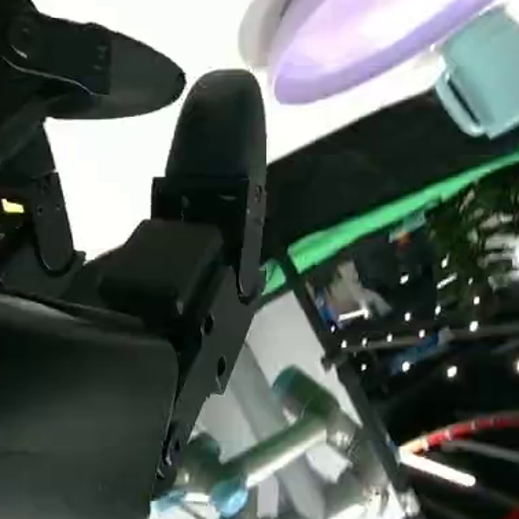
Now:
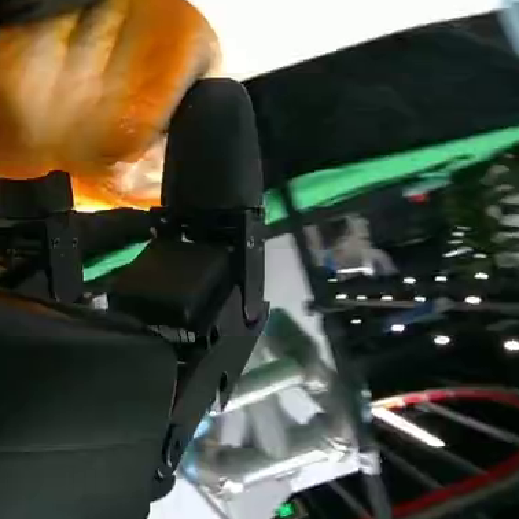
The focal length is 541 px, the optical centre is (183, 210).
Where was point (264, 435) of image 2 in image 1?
[299, 502]
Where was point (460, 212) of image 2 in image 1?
[444, 243]
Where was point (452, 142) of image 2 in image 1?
[421, 189]
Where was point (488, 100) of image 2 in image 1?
[445, 150]
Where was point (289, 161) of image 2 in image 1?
[283, 234]
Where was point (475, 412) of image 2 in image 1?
[502, 441]
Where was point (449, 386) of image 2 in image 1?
[469, 418]
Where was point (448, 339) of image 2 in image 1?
[458, 370]
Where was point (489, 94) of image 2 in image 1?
[444, 144]
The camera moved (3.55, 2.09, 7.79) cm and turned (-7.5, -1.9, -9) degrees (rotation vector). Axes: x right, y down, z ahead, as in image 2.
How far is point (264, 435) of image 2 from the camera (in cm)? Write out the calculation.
Same point in image 1: (299, 502)
Lens distortion: small
Corrected for the turn = (299, 502) rotated by (7.5, 1.9, 9) degrees = (271, 433)
Parallax in x = 271 - 264 = 7 px, too small to triangulate
Depth ≈ 157.3 cm
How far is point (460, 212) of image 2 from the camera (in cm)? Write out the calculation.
Same point in image 1: (444, 243)
Lens distortion: small
Corrected for the turn = (444, 243) rotated by (7.5, 1.9, 9) degrees = (462, 215)
Parallax in y = 215 - 212 = 3 px, too small to triangulate
Depth ≈ 399.8 cm
